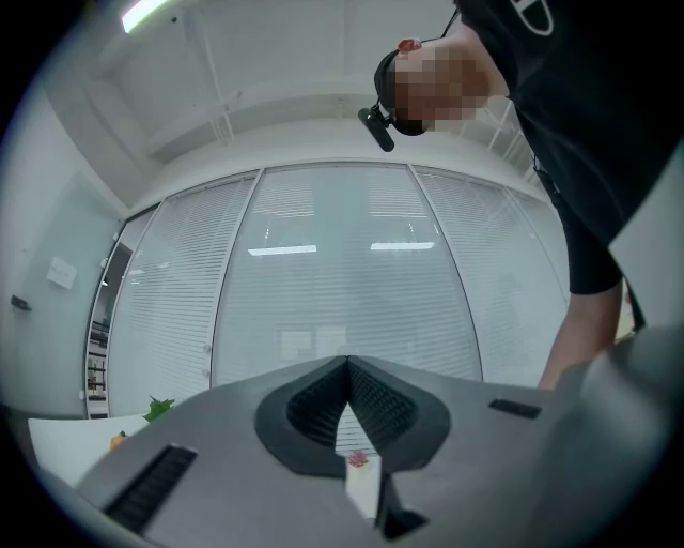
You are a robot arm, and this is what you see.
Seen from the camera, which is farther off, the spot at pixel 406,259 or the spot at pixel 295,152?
the spot at pixel 295,152
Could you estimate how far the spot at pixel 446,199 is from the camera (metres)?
about 0.917 m
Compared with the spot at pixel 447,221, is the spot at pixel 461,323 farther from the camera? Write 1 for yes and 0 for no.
0
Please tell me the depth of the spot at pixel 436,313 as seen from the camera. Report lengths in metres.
about 0.609 m
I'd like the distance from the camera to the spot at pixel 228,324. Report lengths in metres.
about 0.574 m
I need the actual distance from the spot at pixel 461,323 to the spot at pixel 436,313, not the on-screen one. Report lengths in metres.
about 0.127 m
